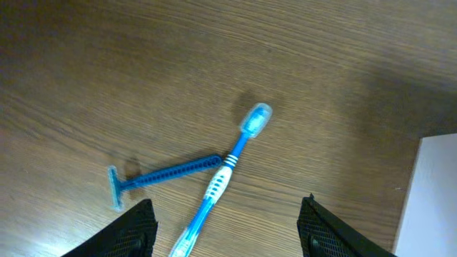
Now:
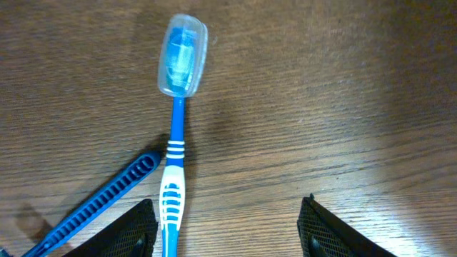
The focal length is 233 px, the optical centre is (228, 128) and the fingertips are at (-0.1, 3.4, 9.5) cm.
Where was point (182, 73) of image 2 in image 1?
[255, 126]
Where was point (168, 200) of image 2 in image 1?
[215, 183]
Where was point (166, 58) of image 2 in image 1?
[251, 117]
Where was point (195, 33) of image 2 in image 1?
[267, 112]
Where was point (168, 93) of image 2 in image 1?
[244, 132]
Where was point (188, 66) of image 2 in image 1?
[259, 125]
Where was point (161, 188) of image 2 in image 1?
[215, 176]
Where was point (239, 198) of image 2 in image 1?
[250, 201]
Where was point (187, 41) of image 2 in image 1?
[264, 115]
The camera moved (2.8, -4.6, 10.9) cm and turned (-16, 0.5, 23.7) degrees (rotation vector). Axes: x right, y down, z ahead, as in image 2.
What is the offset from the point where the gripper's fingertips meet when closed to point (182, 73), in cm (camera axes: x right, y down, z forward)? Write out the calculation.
Match in image 1: (255, 126)
Lens distortion: small
Without the rotation = (255, 126) rotated by (16, -0.5, -23.7) degrees = (237, 50)
Disparity in x = 237 - 182 = 55 px
Pixels from centre = 237 - 228 = 9 px
Depth = (focal length · move right - pixels from centre · move ahead) / disparity = (233 · 2.8 - 9 · 10.9) / 55 = (652.4 - 98.1) / 55 = 554.3 / 55 = 10.1 cm
Right of the camera = (x - centre x) · depth / focal length = (182 - 228) · 10.1 / 233 = -2.0 cm
Down from the camera = (y - centre y) · depth / focal length = (73 - 128) · 10.1 / 233 = -2.4 cm
Offset = (right, down, depth) - fingertips = (-2.0, -2.4, 10.1) - (-0.1, 3.4, 9.5) = (-1.9, -5.8, 0.6) cm
Is that point where the fingertips would close? no
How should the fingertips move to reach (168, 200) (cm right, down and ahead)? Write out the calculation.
Match in image 1: (215, 183)
Lens distortion: small
Without the rotation = (215, 183) rotated by (16, -0.5, -23.7) degrees = (223, 120)
Disparity in y = 120 - 200 = -80 px
Pixels from centre = 120 - 128 = -8 px
Depth = (focal length · move down - pixels from centre · move ahead) / disparity = (233 · (-4.6) - (-8) · 10.9) / (-80) = (-1071.8 - (-87.2)) / (-80) = -984.6 / (-80) = 12.3 cm
Right of the camera = (x - centre x) · depth / focal length = (168 - 228) · 12.3 / 233 = -3.2 cm
Down from the camera = (y - centre y) · depth / focal length = (200 - 128) · 12.3 / 233 = 3.8 cm
Offset = (right, down, depth) - fingertips = (-3.2, 3.8, 12.3) - (-0.1, 3.4, 9.5) = (-3.1, 0.4, 2.8) cm
Is that point where the fingertips would close? no
